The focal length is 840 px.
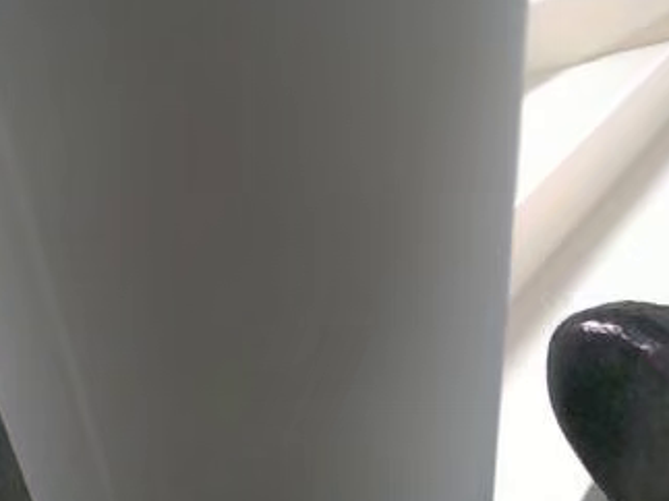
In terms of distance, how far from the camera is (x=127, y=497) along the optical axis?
0.184 ft

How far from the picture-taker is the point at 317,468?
0.181ft

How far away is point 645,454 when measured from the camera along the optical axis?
8.1 centimetres

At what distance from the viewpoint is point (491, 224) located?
0.057 meters

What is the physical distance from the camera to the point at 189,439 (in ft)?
0.175

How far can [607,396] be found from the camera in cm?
8.8
